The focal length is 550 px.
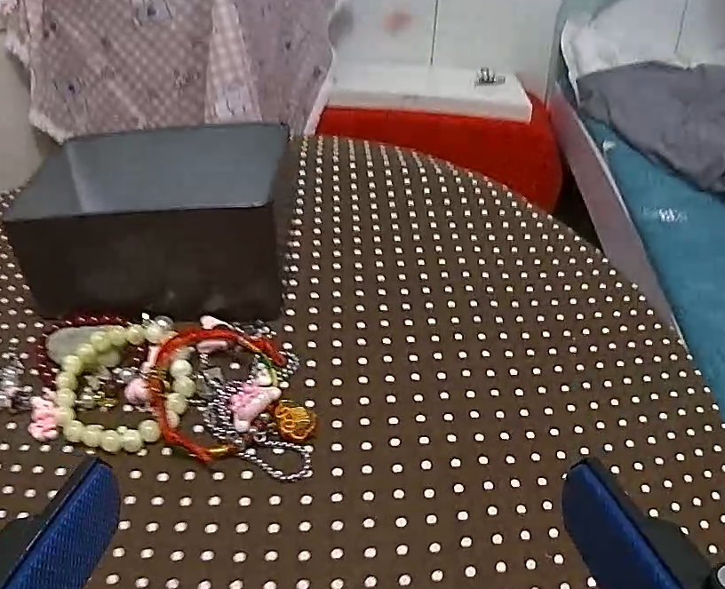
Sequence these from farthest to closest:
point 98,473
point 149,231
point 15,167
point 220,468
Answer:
1. point 15,167
2. point 149,231
3. point 220,468
4. point 98,473

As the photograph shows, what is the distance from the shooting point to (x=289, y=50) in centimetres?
121.3

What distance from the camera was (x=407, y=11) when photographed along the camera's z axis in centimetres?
149.1

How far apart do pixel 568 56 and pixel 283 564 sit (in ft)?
5.124

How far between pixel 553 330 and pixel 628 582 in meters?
0.207

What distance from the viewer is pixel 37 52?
89.9 centimetres

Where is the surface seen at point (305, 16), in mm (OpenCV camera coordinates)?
(-135, -689, 1234)

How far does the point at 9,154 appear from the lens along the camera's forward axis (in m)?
0.926

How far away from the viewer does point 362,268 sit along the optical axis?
1.012 feet

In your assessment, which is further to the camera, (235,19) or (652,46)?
(652,46)

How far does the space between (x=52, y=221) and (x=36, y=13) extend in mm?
959

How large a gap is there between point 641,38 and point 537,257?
5.031 ft

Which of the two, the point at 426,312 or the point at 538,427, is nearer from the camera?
the point at 538,427

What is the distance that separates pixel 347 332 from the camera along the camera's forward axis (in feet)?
0.885

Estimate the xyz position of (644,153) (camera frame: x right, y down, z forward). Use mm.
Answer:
(624, -313, 1073)

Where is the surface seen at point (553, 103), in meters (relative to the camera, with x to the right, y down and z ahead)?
(0.584, -0.581, 1.532)

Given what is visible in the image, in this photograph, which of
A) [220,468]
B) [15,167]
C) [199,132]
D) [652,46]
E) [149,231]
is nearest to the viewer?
[220,468]

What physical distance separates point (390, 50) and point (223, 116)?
84.9 centimetres

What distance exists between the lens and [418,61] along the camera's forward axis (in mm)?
1595

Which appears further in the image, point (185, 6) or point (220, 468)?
point (185, 6)

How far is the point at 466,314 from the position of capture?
0.281m

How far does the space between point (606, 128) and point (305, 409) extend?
1.225m

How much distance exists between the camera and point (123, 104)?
0.990m
